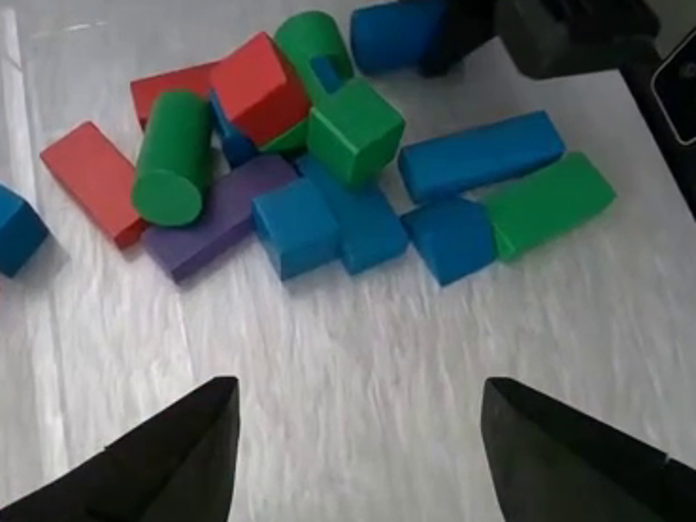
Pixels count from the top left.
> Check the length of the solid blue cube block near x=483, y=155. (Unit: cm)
7.8
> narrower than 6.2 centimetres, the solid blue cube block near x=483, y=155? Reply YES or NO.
YES.
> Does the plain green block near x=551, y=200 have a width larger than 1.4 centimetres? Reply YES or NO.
YES.
